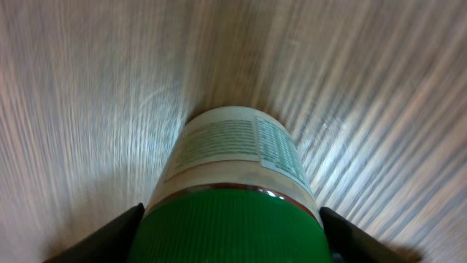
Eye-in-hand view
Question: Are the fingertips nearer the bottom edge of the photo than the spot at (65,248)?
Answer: No.

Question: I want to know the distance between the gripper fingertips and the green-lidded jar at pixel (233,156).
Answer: The fingertips are 2.8 cm from the green-lidded jar at pixel (233,156).

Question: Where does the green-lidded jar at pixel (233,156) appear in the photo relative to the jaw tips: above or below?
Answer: In the photo, the green-lidded jar at pixel (233,156) is above the jaw tips.

